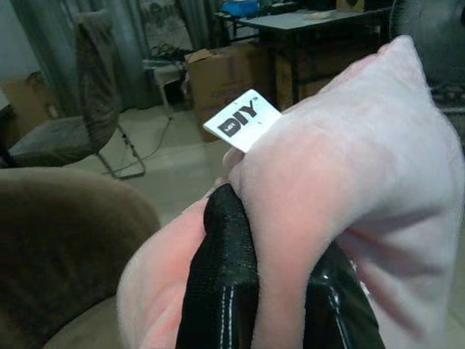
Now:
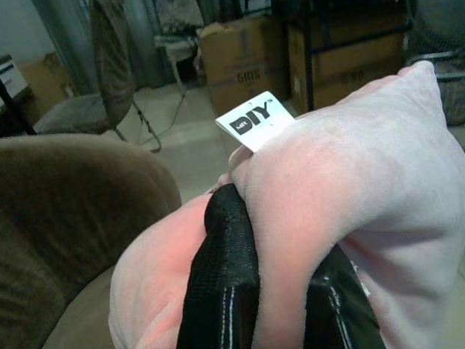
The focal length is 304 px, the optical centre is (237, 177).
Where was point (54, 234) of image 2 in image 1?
[19, 281]
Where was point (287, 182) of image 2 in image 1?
moved
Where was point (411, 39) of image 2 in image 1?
hidden
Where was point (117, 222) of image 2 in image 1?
[91, 265]
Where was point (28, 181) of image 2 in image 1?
out of view
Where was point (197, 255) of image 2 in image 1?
on the gripper
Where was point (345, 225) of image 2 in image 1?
on the gripper
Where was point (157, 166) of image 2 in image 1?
[138, 203]
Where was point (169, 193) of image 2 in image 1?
[150, 231]
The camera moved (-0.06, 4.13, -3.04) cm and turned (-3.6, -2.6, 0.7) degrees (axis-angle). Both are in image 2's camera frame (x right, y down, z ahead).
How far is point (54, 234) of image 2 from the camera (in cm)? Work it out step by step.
Match in image 1: (19, 281)
Lens distortion: small
With the camera's turn undone = (19, 281) rotated by (3.6, 2.6, -0.7) degrees = (44, 260)
Parallax in y = 260 − 234 = 26 px
Pixels from centre = 260 − 177 = 83 px
Depth = (focal length × move down − pixels from centre × move ahead) / parallax = (304 × 4.13 − 83 × (-3.04)) / 26 = (1255.52 − (-252.32)) / 26 = 1507.84 / 26 = 58.0 cm
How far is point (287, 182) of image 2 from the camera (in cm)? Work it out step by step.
Match in image 1: it moved, so can't triangulate
Depth by eye ≈ 6.4 cm
